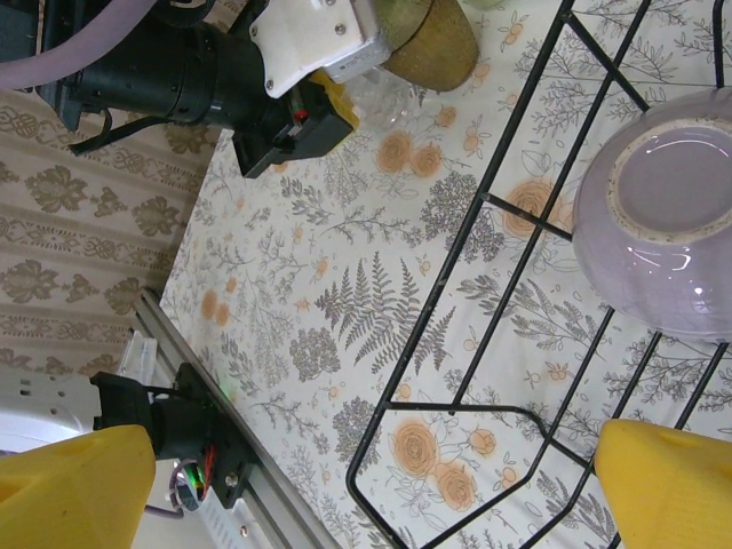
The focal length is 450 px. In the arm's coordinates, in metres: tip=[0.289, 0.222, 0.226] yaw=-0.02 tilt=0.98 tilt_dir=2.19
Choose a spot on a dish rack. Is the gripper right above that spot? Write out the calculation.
Dish rack: at (565, 17)
Where the gripper would land: (628, 418)
Offset right in the picture ≈ 0.031 m (measured parallel to the ground, though from here the point appears left of the landing spot)
Offset up in the picture ≈ 0.167 m
Picture right, in the arm's axes = (cos(yaw), sin(yaw)) = (cos(-0.02), sin(-0.02)) = (1.000, -0.020)
Picture up, in the arm's axes = (-sin(yaw), cos(yaw)) = (0.020, 1.000)
Move = offset right × picture right + offset up × picture up = 0.031 × (1.000, -0.020) + 0.167 × (0.020, 1.000) = (0.034, 0.166) m
Goal = tip + move = (0.289, 0.222) + (0.034, 0.166) = (0.323, 0.388) m
Distance to move = √(0.034² + 0.166²) = 0.169 m
Lined up (within 0.02 m)? 0.169 ≥ 0.02, so no
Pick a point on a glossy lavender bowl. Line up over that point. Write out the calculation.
Glossy lavender bowl: at (652, 240)
Where the gripper would land: (628, 418)
Offset right in the picture ≈ 0.041 m
Offset up in the picture ≈ 0.069 m
Picture right, in the arm's axes = (cos(yaw), sin(yaw)) = (cos(-0.02), sin(-0.02)) = (1.000, -0.020)
Picture up, in the arm's axes = (-sin(yaw), cos(yaw)) = (0.020, 1.000)
Move = offset right × picture right + offset up × picture up = 0.041 × (1.000, -0.020) + 0.069 × (0.020, 1.000) = (0.042, 0.068) m
Goal = tip + move = (0.289, 0.222) + (0.042, 0.068) = (0.331, 0.290) m
Distance to move = √(0.042² + 0.068²) = 0.080 m
Lined up before moving (within 0.02 m)? 0.080 ≥ 0.02, so no
